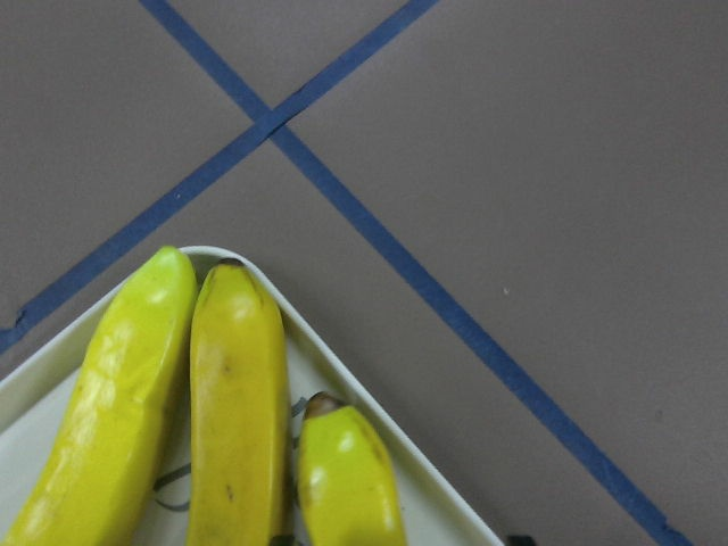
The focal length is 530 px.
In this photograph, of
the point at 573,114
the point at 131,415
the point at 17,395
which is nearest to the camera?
the point at 131,415

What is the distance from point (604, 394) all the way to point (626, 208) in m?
0.08

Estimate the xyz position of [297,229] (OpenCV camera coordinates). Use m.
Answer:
(-0.029, -0.020, 0.229)

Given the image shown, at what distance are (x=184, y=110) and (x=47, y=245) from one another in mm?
83

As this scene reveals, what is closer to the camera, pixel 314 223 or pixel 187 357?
pixel 187 357

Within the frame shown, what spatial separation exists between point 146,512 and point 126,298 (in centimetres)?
8.1

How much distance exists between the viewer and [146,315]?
0.607 feet

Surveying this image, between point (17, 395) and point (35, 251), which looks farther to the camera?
point (35, 251)

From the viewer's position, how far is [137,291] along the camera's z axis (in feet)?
0.62

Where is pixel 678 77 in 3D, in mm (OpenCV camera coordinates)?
(150, -95, 252)

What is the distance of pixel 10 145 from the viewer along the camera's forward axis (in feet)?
0.77

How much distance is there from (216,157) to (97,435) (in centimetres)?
12.4

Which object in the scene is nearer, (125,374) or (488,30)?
(125,374)

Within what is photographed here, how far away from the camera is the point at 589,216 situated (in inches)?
9.19

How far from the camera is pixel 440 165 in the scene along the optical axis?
0.24 meters

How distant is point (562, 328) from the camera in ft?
0.72

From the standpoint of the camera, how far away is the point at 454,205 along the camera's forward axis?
233 millimetres

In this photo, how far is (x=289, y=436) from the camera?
18.3 centimetres

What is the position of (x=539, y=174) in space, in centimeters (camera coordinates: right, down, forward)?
(7.9, -4.6, 23.8)

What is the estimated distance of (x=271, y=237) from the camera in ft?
0.75

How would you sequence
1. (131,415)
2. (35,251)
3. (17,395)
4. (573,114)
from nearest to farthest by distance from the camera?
(131,415) < (17,395) < (35,251) < (573,114)

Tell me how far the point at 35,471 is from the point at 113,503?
0.177ft

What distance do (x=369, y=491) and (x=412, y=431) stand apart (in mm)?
41
